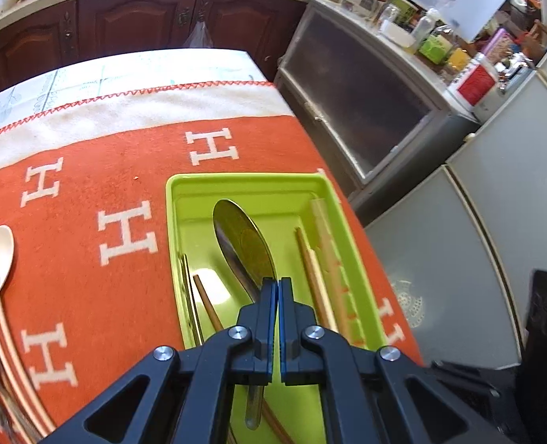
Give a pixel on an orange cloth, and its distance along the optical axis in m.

(98, 154), 0.175 meters

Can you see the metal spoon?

Yes

